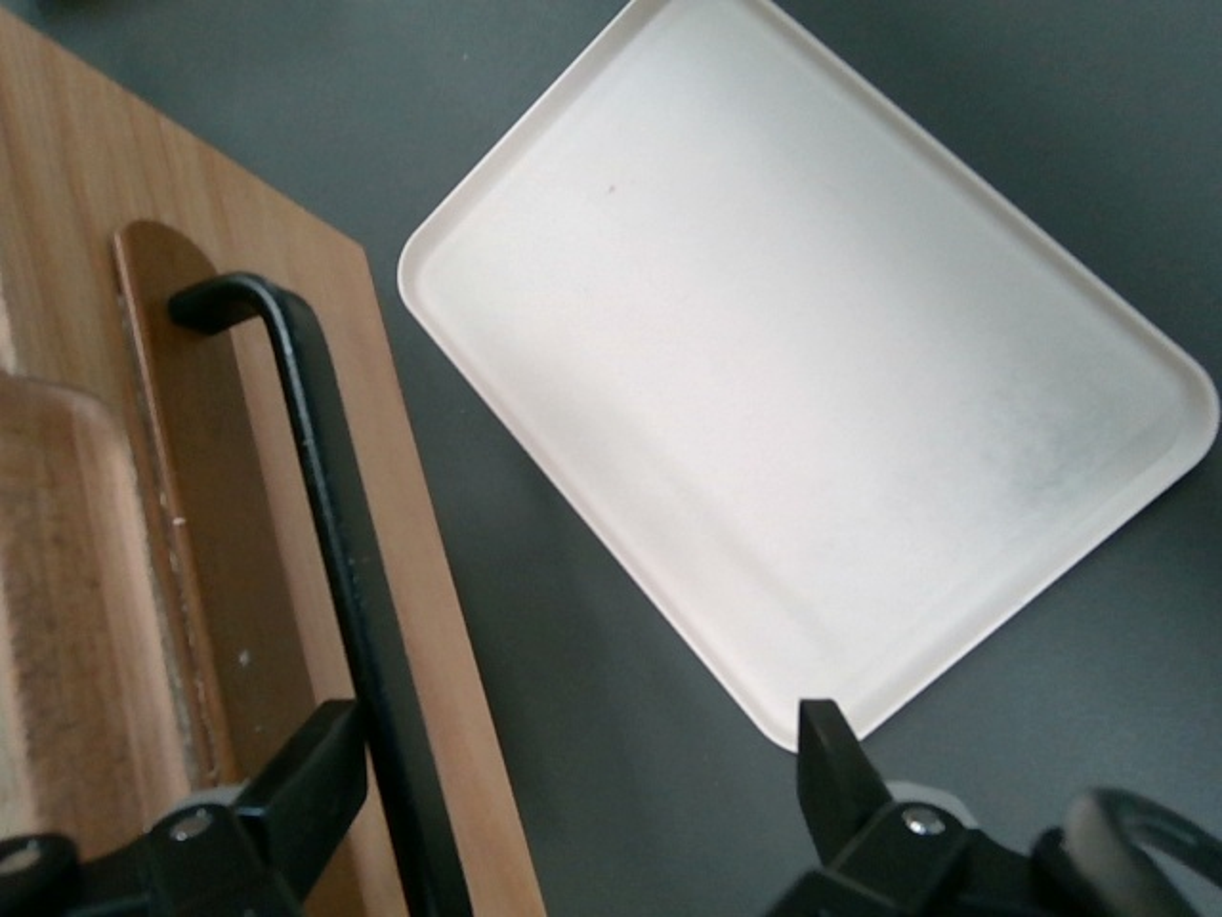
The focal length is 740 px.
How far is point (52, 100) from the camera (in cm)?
18.0
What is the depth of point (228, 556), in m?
0.17
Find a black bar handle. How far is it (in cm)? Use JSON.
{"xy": [210, 306], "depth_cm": 18.4}
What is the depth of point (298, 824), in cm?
11.4
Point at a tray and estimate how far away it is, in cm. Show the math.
Location: (837, 402)
Edges: (573, 66), (1025, 602)
Size in the image = sqrt((1025 - 573)^2 + (602 - 66)^2) = 701 px
Physical size: about 38.7 cm
Distance = focal length * physical size / size in the image = 740 * 38.7 / 701 = 40.9 cm
